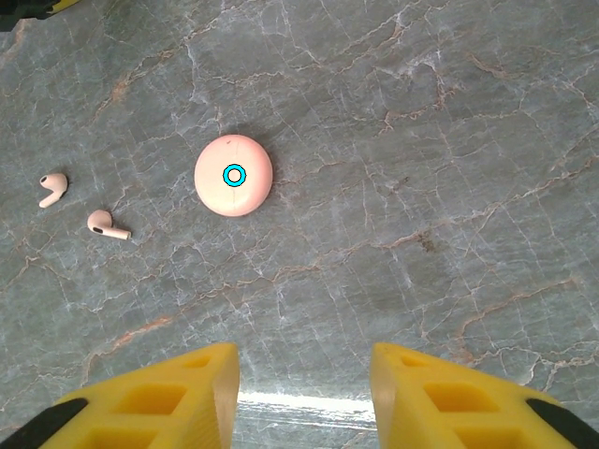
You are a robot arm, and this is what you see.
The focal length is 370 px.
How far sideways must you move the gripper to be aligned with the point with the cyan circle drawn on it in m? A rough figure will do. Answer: 0.04 m left, roughly.
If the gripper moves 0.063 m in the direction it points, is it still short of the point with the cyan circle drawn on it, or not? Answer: Yes
